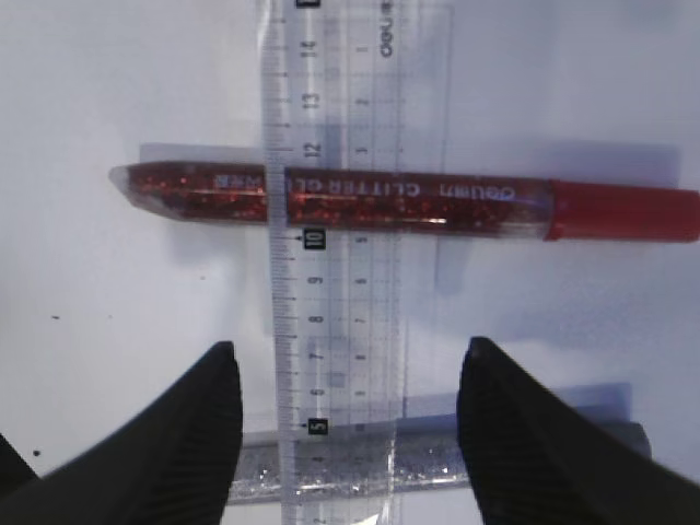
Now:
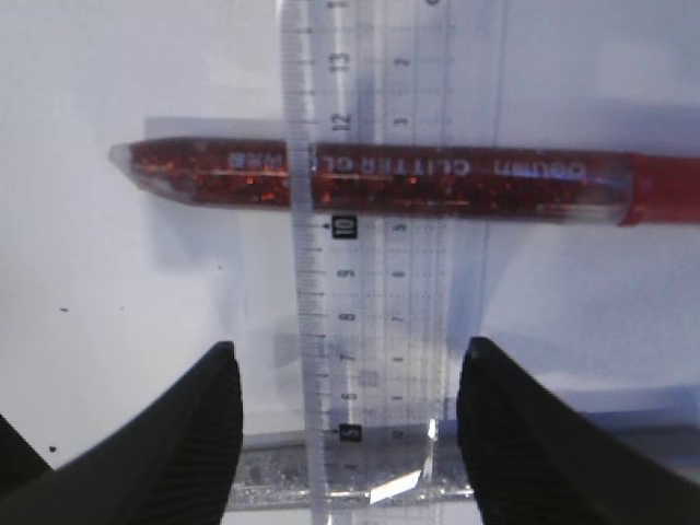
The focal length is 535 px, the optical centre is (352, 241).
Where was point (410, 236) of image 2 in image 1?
[371, 248]
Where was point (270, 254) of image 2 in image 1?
[248, 265]
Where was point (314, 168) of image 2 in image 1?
[289, 189]
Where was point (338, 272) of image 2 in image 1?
[308, 279]
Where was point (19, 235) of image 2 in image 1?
[19, 248]
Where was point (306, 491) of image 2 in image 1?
[277, 485]
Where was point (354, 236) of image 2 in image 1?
[323, 247]
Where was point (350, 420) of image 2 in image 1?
[318, 414]
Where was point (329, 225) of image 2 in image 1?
[301, 238]
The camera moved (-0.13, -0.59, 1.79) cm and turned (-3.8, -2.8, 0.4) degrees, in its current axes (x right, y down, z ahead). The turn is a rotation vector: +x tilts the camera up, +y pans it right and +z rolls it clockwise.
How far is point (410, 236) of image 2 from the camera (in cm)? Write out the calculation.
Match in image 1: (371, 248)
Lens distortion: small
Without the rotation = (371, 248) rotated by (3.8, 2.8, -0.4) degrees = (397, 212)
Parallax in y = 212 − 236 = -24 px
Pixels from centre = 212 − 241 = -29 px
Depth = (focal length × move down − pixels from centre × move ahead) ÷ parallax = (535 × (-0.59) − (-29) × 1.79) ÷ (-24) = (-315.65 − (-51.91)) ÷ (-24) = -263.74 ÷ (-24) = 11.0 cm
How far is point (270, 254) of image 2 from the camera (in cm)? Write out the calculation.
Match in image 1: (248, 265)
Lens distortion: small
Without the rotation = (248, 265) rotated by (3.8, 2.8, -0.4) degrees = (275, 230)
Parallax in y = 230 − 254 = -24 px
Pixels from centre = 230 − 241 = -11 px
Depth = (focal length × move down − pixels from centre × move ahead) ÷ parallax = (535 × (-0.59) − (-11) × 1.79) ÷ (-24) = (-315.65 − (-19.69)) ÷ (-24) = -295.96 ÷ (-24) = 12.3 cm
